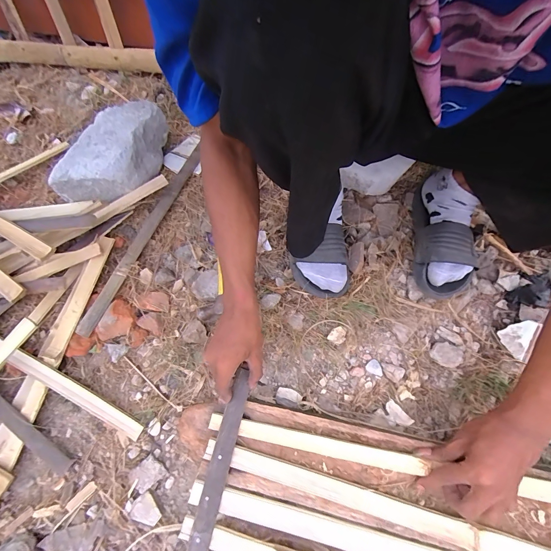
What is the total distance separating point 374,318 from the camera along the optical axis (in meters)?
0.516

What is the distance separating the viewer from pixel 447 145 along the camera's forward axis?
40.8 cm

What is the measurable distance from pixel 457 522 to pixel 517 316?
33.8 cm

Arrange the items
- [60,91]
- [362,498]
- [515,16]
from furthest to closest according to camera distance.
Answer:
1. [60,91]
2. [362,498]
3. [515,16]

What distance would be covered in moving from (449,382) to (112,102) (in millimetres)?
1011

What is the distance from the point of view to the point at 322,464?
40.0 cm

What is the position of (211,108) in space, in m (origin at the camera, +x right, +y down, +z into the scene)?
(-0.061, -0.158, 0.278)

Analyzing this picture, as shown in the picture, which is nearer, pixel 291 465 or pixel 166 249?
pixel 291 465

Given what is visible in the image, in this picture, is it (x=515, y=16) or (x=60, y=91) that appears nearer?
(x=515, y=16)

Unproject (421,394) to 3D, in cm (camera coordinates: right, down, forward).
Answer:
(23.2, 19.0, 46.5)

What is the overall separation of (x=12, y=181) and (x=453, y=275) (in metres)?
0.961

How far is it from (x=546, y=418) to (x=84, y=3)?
125.2 centimetres

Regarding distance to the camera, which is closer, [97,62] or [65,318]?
[65,318]

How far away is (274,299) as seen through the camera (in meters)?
0.527

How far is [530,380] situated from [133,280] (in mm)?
612

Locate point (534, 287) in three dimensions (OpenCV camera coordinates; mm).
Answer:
(445, 20, 502)

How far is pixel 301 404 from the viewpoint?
465 millimetres

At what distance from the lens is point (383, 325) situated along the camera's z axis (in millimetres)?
515

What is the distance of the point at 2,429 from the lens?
0.481m

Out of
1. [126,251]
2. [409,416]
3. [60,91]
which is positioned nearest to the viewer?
[409,416]

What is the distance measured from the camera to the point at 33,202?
65.3 centimetres

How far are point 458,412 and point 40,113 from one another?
3.889 ft

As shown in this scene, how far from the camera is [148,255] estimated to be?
0.585 meters
